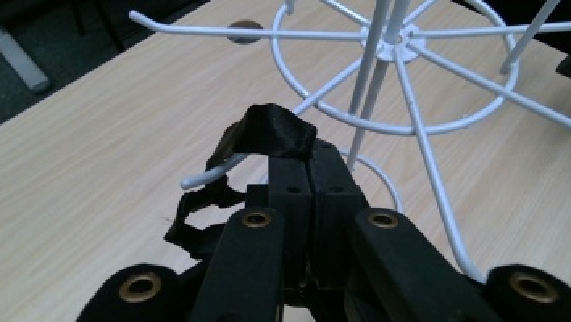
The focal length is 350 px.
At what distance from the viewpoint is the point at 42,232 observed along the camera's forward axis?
31.1cm

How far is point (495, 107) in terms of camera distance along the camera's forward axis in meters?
0.131

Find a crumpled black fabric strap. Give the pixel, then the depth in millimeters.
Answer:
(268, 131), 118 millimeters

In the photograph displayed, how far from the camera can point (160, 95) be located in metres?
0.401

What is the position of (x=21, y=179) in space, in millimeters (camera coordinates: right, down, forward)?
(-263, 18, 339)

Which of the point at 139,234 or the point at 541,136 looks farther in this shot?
the point at 541,136

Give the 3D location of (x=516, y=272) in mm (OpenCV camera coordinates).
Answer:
(42, 20, 64)

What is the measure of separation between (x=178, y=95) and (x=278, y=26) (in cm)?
27.4

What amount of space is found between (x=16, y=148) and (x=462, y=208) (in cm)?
45.5

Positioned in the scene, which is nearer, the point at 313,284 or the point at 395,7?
the point at 313,284

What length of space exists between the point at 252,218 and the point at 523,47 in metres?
0.126

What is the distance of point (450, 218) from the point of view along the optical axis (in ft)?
0.329

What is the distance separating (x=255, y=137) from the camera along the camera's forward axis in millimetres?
121

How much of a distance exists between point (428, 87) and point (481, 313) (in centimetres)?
40.6

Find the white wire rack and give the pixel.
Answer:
(392, 50)

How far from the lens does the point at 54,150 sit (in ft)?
1.176

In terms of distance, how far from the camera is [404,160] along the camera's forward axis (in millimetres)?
363

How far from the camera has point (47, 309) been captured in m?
0.276

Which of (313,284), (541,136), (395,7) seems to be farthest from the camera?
(541,136)
